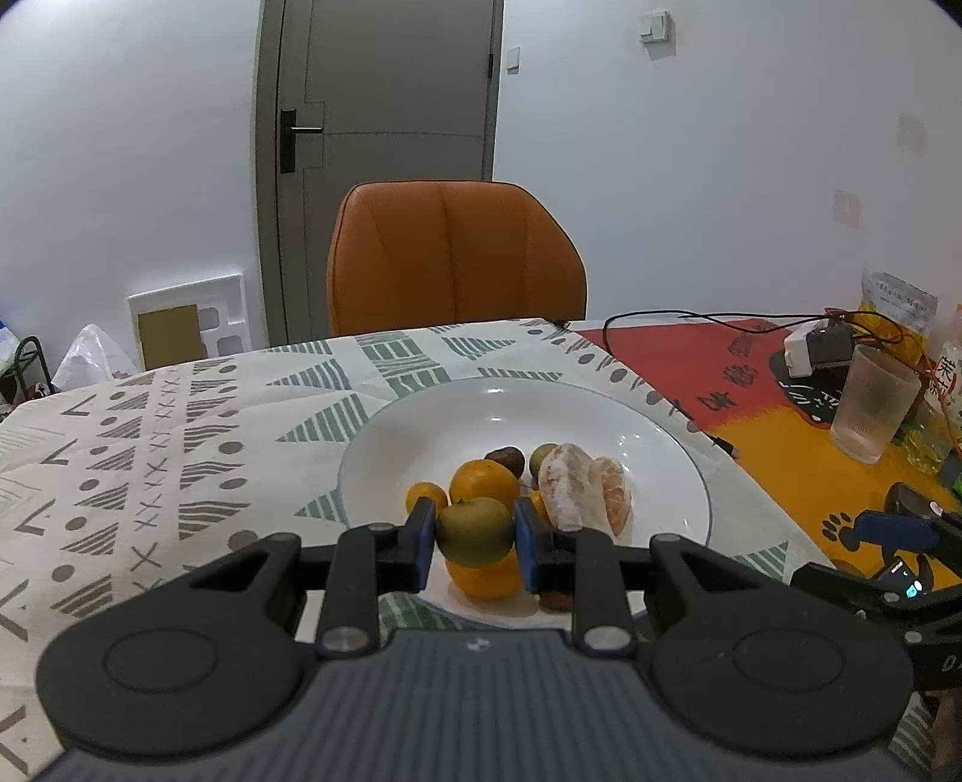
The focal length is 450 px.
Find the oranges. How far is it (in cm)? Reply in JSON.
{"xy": [484, 482], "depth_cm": 23.0}
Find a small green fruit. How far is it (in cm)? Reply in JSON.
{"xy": [475, 530], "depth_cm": 12.5}
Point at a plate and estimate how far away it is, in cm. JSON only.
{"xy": [662, 446], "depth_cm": 26.9}
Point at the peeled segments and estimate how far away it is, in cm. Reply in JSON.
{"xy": [587, 491], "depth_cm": 22.4}
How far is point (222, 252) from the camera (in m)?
1.31
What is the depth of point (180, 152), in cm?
107.4
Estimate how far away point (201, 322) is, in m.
1.36
